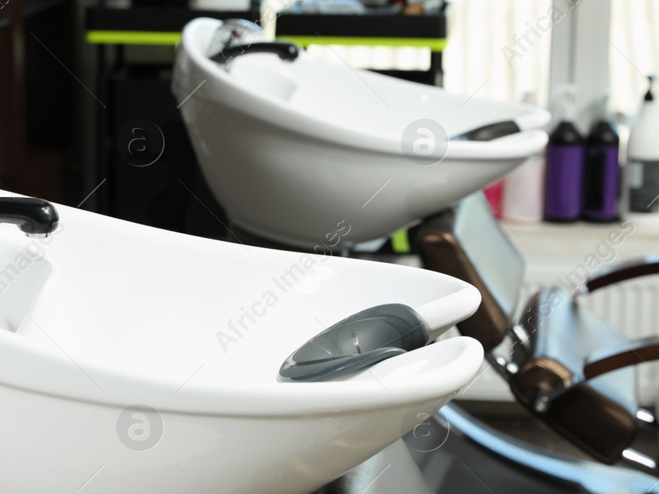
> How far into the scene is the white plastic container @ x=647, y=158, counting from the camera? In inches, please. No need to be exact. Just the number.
120
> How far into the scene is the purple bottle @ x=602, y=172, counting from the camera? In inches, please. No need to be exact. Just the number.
121
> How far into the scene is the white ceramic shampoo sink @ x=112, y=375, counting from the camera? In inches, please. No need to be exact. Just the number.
61
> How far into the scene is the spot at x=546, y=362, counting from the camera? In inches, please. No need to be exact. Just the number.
91
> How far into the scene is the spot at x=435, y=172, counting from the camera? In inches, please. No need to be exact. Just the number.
88
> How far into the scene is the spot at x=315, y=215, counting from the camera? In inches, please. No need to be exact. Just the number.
90
